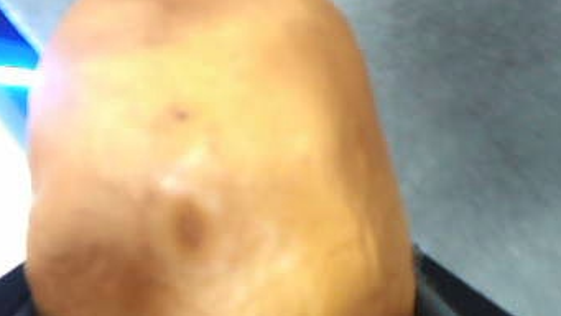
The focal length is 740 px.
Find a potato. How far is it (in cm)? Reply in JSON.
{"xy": [222, 280], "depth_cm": 8.4}
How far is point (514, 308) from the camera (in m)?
0.240
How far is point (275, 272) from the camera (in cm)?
8.5
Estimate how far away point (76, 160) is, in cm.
8.9
